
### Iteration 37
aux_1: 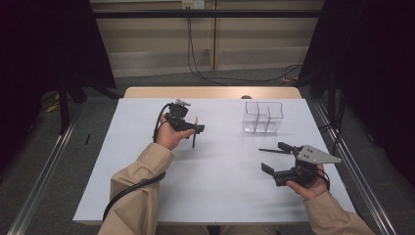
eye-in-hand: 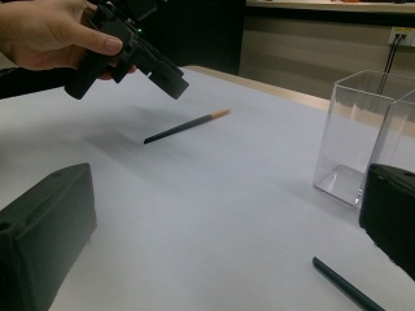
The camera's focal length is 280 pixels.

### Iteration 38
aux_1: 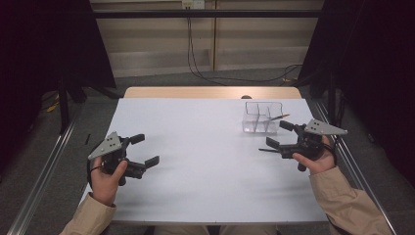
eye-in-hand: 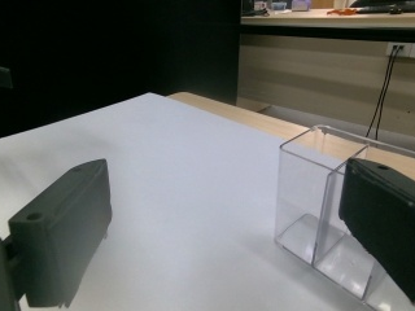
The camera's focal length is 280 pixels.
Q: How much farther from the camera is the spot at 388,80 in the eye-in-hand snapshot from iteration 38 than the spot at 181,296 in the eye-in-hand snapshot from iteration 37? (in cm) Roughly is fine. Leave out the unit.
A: 109

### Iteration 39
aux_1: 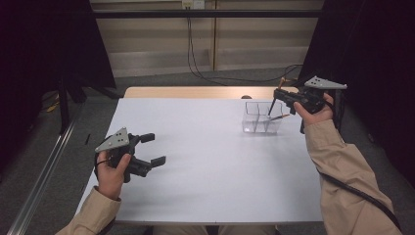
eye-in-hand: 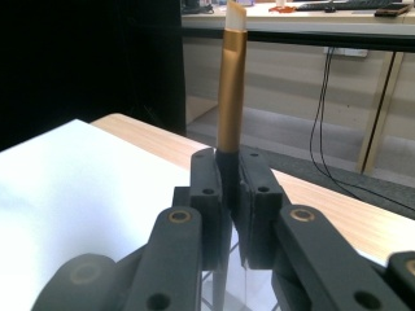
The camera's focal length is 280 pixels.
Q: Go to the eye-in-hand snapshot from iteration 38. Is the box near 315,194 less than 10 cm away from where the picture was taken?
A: No.
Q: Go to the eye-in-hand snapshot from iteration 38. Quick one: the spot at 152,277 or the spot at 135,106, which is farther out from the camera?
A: spot at 135,106
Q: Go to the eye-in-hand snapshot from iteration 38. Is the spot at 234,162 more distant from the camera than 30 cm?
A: Yes.
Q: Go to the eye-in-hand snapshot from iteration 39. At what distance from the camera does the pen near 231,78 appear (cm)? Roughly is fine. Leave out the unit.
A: 8
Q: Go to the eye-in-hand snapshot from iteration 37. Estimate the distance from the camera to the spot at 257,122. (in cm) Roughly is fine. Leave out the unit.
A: 40
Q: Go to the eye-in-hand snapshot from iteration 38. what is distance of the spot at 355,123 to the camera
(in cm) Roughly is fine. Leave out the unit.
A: 146
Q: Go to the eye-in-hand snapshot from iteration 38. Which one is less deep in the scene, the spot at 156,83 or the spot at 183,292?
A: spot at 183,292
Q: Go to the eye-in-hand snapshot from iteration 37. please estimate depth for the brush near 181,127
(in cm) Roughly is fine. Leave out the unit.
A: 38
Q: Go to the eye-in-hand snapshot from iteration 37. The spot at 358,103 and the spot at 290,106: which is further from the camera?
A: spot at 290,106
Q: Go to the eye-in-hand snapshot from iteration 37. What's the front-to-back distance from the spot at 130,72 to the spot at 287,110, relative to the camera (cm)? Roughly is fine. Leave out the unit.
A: 8
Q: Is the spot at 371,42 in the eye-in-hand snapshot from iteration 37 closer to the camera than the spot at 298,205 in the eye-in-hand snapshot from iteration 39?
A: No.
